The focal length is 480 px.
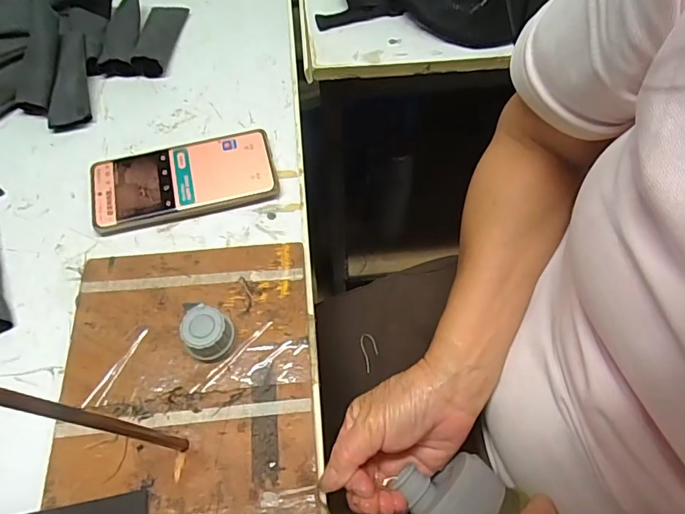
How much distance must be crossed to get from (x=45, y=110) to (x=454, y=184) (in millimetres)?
702

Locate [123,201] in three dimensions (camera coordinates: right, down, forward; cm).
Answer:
(-18.9, -4.8, 42.5)

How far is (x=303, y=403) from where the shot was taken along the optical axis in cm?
34.3

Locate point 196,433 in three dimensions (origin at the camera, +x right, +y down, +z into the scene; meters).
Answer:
(-0.101, 0.122, 0.336)

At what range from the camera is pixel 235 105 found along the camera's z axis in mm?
493

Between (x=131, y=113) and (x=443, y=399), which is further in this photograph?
(x=131, y=113)

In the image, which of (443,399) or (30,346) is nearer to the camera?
(443,399)

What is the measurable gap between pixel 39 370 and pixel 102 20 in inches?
14.99

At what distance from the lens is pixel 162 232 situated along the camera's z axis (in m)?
0.426

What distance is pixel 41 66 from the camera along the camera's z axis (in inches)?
18.78

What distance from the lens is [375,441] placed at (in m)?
0.315

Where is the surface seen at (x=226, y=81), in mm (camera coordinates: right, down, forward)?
(-122, -184, 510)

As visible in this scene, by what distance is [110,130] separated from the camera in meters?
0.485

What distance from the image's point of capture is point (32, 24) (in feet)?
1.568

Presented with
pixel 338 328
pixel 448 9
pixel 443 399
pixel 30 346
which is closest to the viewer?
pixel 443 399

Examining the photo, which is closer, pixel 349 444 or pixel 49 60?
pixel 349 444

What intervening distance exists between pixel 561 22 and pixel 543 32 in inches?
0.59

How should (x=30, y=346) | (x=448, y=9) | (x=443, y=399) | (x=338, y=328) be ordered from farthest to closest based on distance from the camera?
1. (x=448, y=9)
2. (x=338, y=328)
3. (x=30, y=346)
4. (x=443, y=399)

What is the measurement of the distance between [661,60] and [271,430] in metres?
0.305

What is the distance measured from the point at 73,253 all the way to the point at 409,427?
1.028ft

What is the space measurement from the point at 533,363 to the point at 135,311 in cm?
29.5

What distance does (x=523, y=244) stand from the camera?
1.100ft

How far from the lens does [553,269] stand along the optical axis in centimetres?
33.7
